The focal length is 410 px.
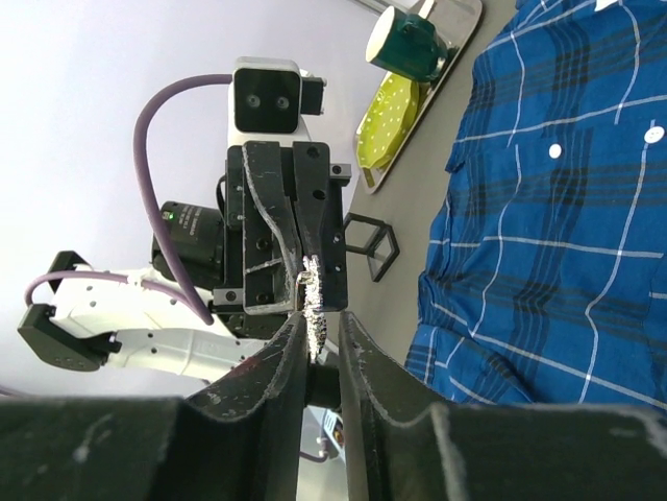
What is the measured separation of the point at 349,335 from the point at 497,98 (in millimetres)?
467

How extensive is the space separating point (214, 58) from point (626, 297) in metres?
0.811

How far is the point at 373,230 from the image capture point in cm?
69.3

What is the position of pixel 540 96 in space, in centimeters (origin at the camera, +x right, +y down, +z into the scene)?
(21.5, -16.3, 42.0)

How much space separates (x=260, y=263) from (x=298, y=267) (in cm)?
5.8

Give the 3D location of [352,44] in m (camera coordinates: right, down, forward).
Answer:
(0.043, -0.467, 0.905)

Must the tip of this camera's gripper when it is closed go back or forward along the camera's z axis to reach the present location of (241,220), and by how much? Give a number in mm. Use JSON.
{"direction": "forward", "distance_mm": 86}

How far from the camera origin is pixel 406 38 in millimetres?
599

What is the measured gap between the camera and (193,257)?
305 millimetres

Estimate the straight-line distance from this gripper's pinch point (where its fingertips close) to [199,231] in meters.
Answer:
0.186

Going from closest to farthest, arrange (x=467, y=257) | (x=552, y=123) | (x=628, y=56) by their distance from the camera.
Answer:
(x=628, y=56)
(x=552, y=123)
(x=467, y=257)

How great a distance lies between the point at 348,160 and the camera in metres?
0.927

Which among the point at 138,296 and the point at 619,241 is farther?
the point at 138,296

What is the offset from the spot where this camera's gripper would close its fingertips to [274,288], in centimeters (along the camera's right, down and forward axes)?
(-2.7, -0.2, 6.8)

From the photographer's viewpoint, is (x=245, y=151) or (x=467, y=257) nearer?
(x=245, y=151)

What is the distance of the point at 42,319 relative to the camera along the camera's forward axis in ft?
1.291

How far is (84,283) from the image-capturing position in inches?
16.13

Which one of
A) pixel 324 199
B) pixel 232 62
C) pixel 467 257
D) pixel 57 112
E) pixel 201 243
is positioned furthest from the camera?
pixel 232 62

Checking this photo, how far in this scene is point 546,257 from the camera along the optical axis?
0.361m

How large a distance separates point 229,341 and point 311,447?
0.957 feet

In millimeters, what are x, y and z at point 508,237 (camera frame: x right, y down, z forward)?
(174, -17, 406)

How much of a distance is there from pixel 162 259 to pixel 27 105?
63.8 centimetres

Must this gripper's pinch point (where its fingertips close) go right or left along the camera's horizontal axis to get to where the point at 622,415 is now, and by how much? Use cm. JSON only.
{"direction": "right", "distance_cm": 2.8}

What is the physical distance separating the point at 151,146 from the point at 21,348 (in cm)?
44.6

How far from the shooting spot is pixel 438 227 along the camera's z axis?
1.714ft

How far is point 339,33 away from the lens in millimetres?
893

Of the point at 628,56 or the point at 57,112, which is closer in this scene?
the point at 628,56
